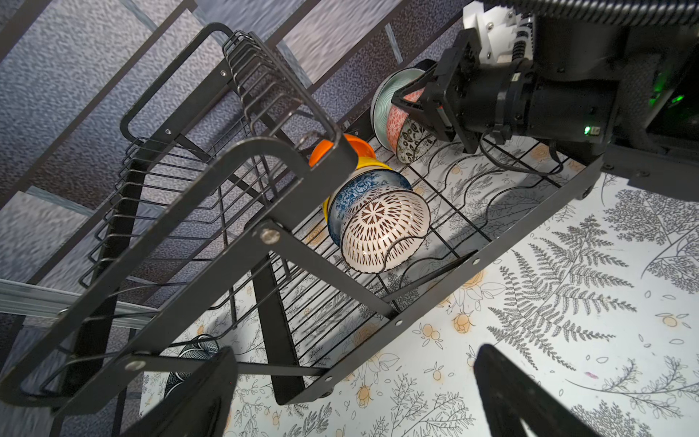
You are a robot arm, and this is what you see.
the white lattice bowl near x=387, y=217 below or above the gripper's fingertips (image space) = Above
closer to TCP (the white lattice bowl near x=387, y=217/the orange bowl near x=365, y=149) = The white lattice bowl
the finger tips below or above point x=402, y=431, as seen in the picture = Above
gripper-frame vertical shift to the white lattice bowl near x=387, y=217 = Down by 0.061 m
